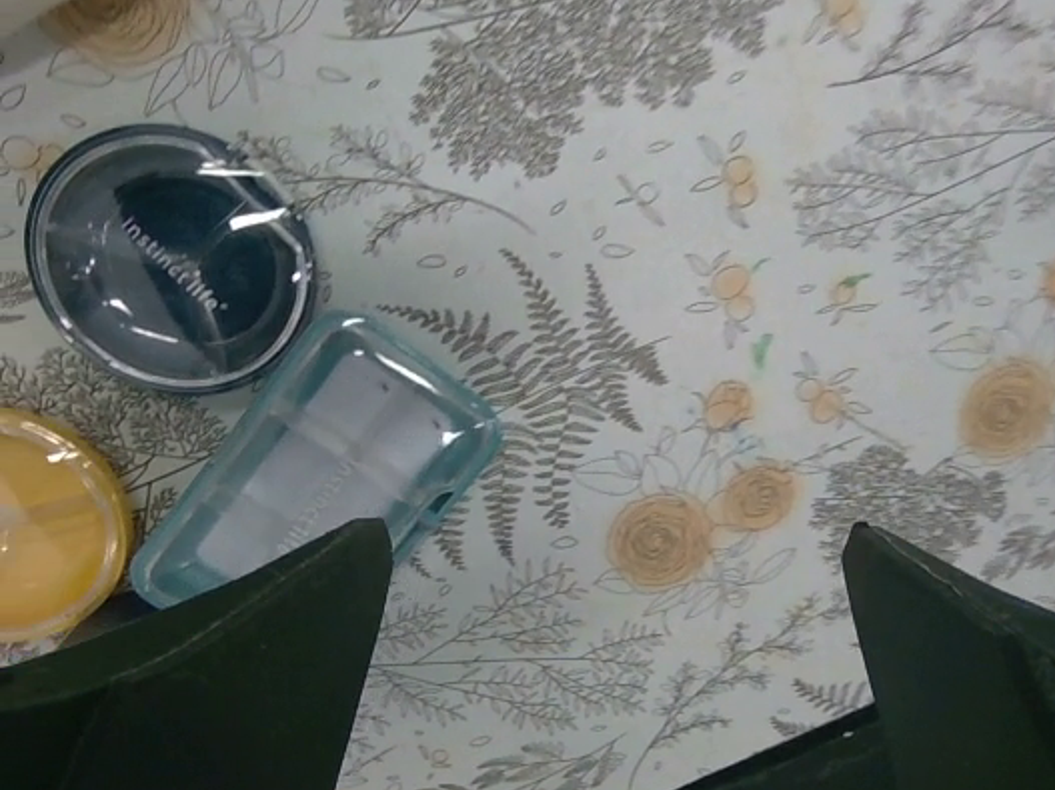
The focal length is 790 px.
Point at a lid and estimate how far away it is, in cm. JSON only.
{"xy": [167, 249], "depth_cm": 22.0}
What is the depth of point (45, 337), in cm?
23.3
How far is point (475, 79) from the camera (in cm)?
23.5
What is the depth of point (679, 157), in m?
0.254
